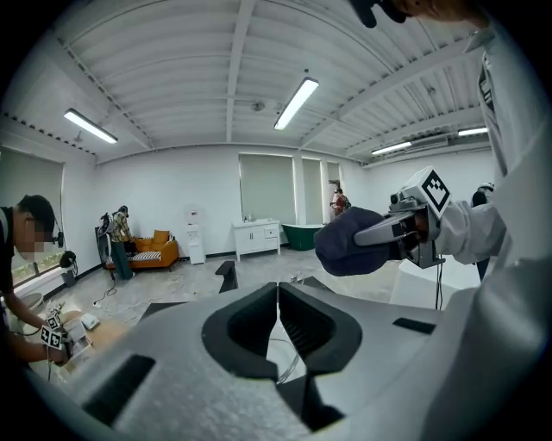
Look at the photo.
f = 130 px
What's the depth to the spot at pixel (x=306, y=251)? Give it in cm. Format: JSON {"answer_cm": 296.1}
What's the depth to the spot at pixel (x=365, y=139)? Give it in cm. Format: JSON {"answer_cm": 274.5}
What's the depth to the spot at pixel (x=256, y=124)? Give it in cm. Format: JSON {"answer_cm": 224.9}
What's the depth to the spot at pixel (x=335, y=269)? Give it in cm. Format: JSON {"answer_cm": 19.7}
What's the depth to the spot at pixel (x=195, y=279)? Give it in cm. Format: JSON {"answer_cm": 183.1}
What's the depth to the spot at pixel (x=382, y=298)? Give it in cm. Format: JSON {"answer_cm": 112.5}
